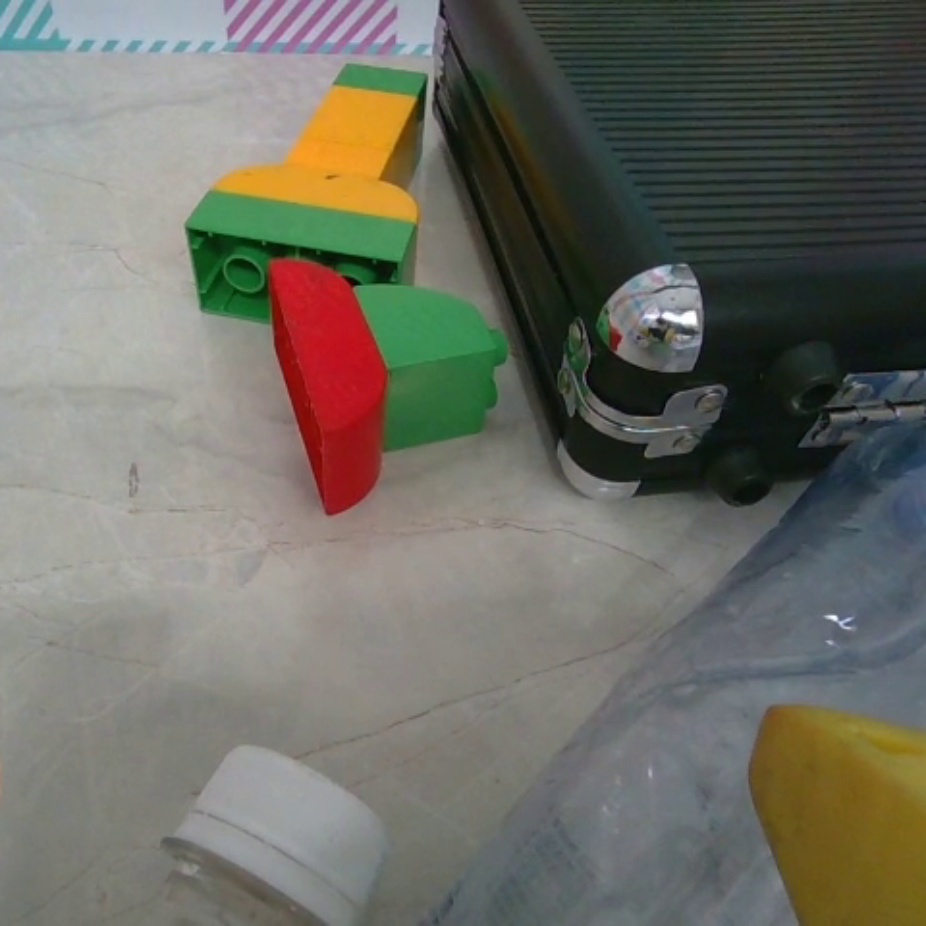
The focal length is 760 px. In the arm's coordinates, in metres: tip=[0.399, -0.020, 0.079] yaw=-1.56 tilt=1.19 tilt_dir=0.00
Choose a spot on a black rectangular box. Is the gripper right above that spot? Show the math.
Black rectangular box: at (724, 193)
Going straight down, the gripper lands at: (366, 805)
Error right in the image ≈ 0.077 m
Error up in the image ≈ 0.118 m
Image right, in the arm's axes = (cos(yaw), sin(yaw)) = (cos(-1.56), sin(-1.56)) = (0.011, -1.000)
Image up, in the arm's axes = (-sin(yaw), cos(yaw)) = (1.000, 0.011)
Move = error right · image right + error up · image up = 0.077 · (0.011, -1.000) + 0.118 · (1.000, 0.011) = (0.119, -0.076) m
Goal = tip + move = (0.399, -0.020) + (0.119, -0.076) = (0.518, -0.096) m
Length of the move = √(0.119² + (-0.076)²) = 0.141 m
Lined up (within 0.02 m)? 0.141 ≥ 0.02, so no
